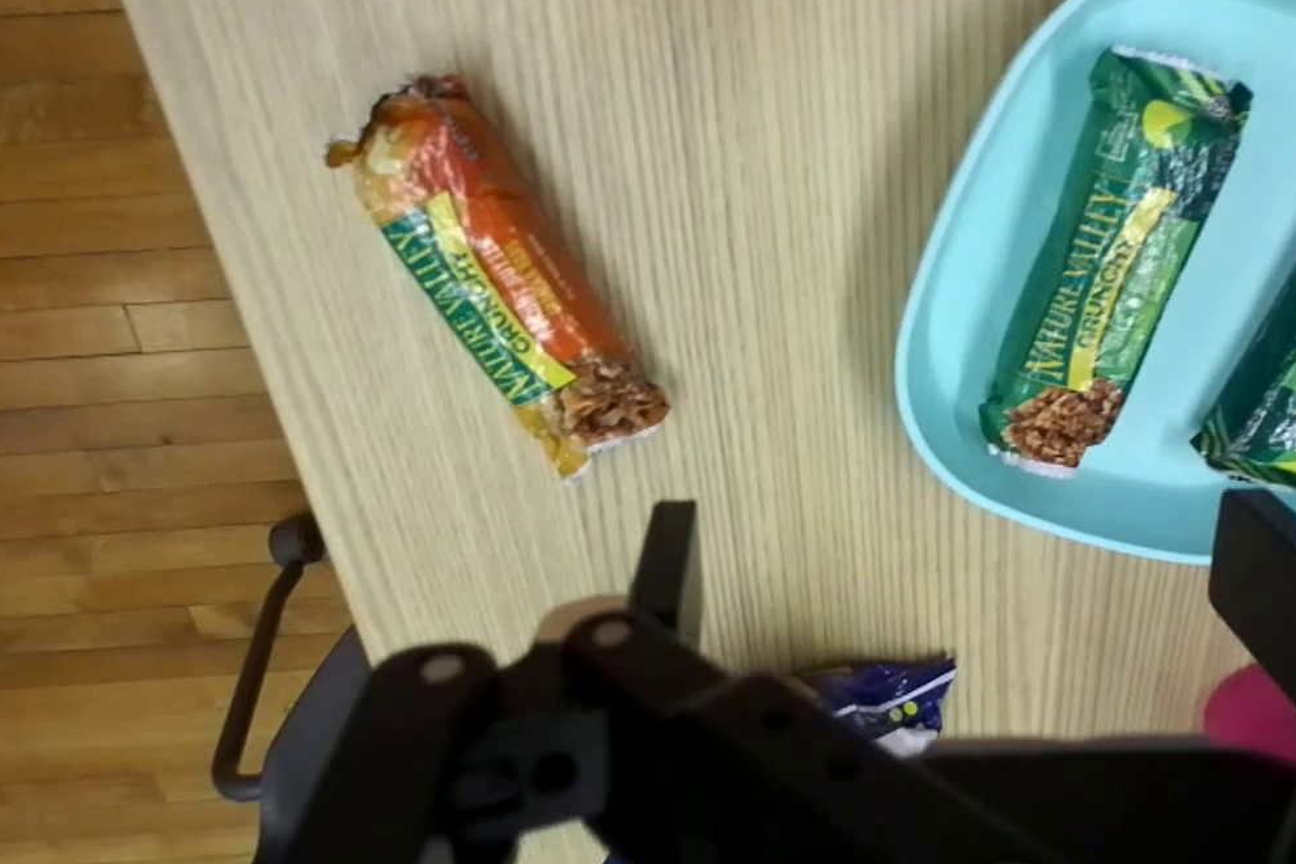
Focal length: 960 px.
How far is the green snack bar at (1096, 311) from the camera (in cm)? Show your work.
Real span ≈ 12.9 cm
Endpoints: (1043, 472), (1180, 60)
Span in pixels = √((1180 − 1043)² + (472 − 60)²) = 434 px
Depth = focal length × real span / span in pixels = 960 × 12.9 / 434 = 28.5 cm
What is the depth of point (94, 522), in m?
1.17
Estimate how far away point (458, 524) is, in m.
0.35
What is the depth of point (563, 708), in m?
0.10
